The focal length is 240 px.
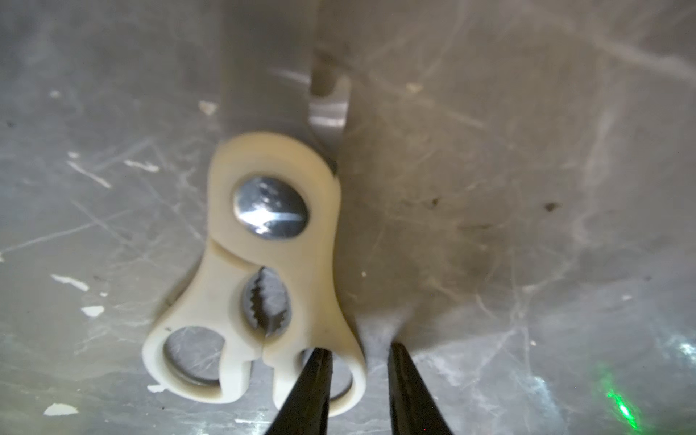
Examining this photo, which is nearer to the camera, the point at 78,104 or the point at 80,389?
the point at 78,104

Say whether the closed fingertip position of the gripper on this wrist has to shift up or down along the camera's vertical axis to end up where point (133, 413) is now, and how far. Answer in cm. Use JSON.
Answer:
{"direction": "down", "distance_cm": 4.9}

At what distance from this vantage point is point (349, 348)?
87 millimetres

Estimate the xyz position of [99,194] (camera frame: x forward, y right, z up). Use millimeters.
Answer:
(64, -67, 6)

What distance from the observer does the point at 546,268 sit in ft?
0.229

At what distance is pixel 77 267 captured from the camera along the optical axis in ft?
0.256

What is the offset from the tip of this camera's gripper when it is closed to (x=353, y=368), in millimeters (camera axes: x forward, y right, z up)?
(-3, 0, -2)

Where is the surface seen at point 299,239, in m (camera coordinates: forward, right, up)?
(0.063, -0.014, -0.005)

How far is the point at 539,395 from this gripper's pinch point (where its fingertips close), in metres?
0.084

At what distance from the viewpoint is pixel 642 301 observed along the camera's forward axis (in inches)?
2.96

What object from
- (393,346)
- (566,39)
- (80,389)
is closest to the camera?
(566,39)

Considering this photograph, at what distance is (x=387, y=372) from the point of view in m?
0.101

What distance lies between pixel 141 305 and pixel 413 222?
3.83 inches

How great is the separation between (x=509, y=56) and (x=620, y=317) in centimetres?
8.8

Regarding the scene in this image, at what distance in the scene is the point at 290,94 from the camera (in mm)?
49

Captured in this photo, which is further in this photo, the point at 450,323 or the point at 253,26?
the point at 450,323

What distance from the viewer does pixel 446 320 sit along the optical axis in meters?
0.083

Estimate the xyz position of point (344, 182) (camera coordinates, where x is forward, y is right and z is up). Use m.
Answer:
(0.059, -0.002, 0.008)

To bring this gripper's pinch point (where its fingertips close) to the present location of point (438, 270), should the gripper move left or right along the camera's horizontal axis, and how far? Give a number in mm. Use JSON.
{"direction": "right", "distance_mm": 24}

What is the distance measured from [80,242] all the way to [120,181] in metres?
0.029

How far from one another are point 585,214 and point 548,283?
0.072 feet

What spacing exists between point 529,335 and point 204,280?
10.8 cm

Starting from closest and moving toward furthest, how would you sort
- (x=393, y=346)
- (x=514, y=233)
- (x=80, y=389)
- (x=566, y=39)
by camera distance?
(x=566, y=39) → (x=514, y=233) → (x=393, y=346) → (x=80, y=389)

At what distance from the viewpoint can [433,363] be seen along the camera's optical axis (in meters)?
0.097

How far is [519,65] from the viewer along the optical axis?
0.153ft

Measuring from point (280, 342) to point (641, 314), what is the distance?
11.9 centimetres

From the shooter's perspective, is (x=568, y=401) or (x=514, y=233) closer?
(x=514, y=233)
